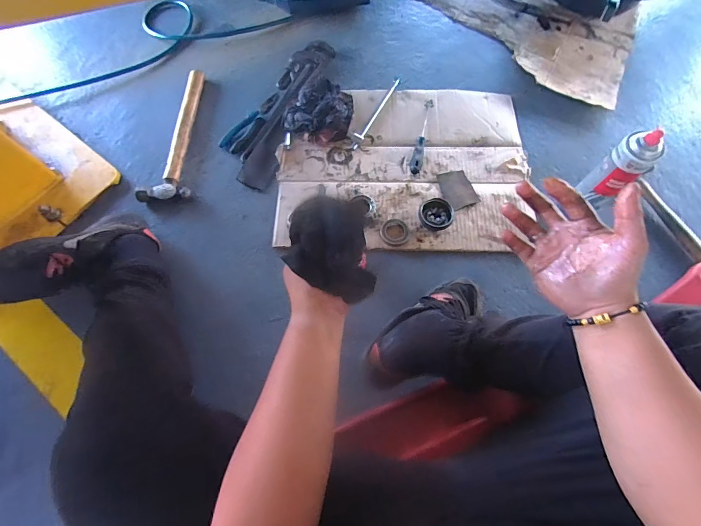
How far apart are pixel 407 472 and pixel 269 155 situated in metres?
0.702

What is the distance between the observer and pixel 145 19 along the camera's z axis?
3.314 ft

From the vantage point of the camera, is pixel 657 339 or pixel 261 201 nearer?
pixel 657 339

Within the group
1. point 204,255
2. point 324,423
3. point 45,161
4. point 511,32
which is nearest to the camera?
point 324,423

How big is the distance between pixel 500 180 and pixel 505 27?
526 mm

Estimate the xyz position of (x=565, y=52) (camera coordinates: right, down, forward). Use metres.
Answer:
(0.584, -0.571, 0.943)

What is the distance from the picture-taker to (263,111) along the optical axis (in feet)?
2.842

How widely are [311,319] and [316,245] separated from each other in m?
0.086

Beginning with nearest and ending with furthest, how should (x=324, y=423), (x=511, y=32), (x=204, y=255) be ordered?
(x=324, y=423), (x=204, y=255), (x=511, y=32)

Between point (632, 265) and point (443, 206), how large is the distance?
0.431 meters

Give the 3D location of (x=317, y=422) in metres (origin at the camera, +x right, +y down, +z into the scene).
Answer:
(-0.035, 0.169, 0.370)

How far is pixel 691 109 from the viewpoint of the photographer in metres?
0.868

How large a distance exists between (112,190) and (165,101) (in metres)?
0.284

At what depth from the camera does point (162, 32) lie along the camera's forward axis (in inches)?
39.49

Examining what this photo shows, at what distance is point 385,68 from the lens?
935mm

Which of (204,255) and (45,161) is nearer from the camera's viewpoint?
(204,255)

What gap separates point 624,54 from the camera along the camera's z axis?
93.7 centimetres

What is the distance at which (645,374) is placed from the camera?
13.22 inches

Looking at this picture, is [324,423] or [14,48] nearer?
[324,423]

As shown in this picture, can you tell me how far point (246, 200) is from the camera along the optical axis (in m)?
0.810

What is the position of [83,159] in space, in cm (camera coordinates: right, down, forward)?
(-64.2, -25.0, 83.6)

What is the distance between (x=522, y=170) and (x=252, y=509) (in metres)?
0.817

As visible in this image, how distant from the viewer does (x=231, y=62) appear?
983 millimetres
